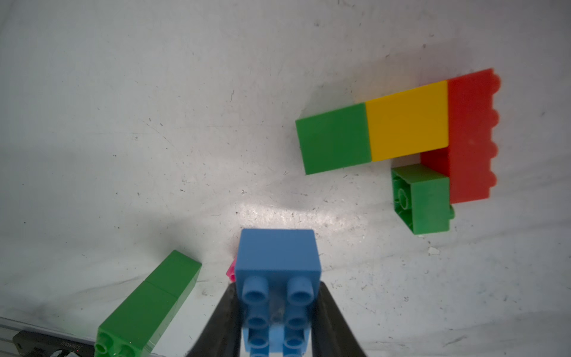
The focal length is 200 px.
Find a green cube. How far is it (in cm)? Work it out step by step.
Location: (333, 139)
Edges: (300, 146), (368, 132)
Size in the image = sqrt((368 - 300)**2 + (146 - 132)**2) = 69 px
True size ~ 3.8 cm
Distance = focal length * true size / size in the image = 200 * 3.8 / 69 = 11.0 cm
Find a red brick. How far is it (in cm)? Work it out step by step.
Location: (469, 136)
Edges: (457, 202), (462, 76)
Size in the image = sqrt((462 - 457)**2 + (202 - 76)**2) = 126 px
True size ~ 6.3 cm
Distance = focal length * true size / size in the image = 200 * 6.3 / 126 = 10.0 cm
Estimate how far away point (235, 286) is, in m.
0.080
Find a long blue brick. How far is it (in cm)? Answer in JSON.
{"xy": [278, 256], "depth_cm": 7.9}
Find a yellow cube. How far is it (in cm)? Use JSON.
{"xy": [408, 121], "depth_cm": 10.6}
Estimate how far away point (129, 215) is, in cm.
19.7
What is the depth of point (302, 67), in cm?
13.6
